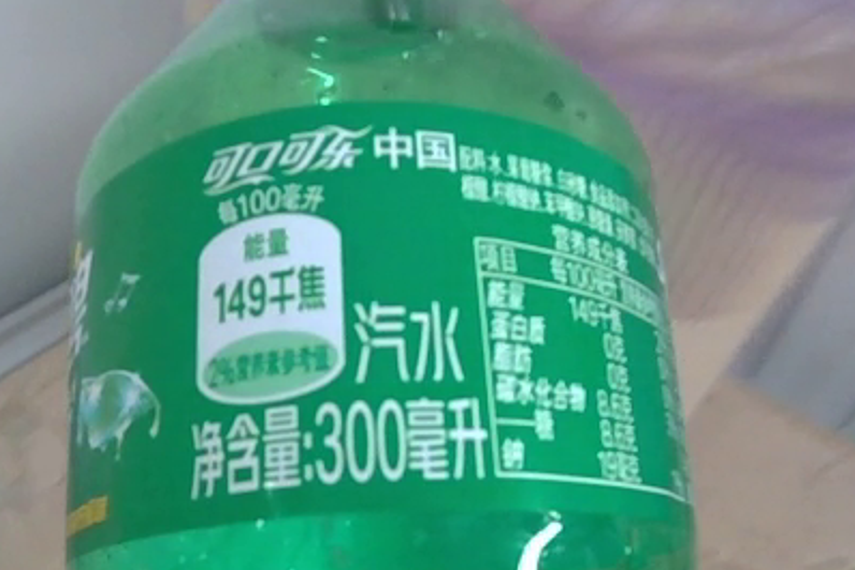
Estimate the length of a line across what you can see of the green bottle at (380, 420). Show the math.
True size ≈ 5.0 cm
Edge pixels: (73, 437), (680, 404)
Size in pixels = √((680 - 73)² + (437 - 404)²) = 608 px
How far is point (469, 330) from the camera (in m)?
0.058
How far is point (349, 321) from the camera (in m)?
0.057
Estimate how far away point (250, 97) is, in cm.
6.4
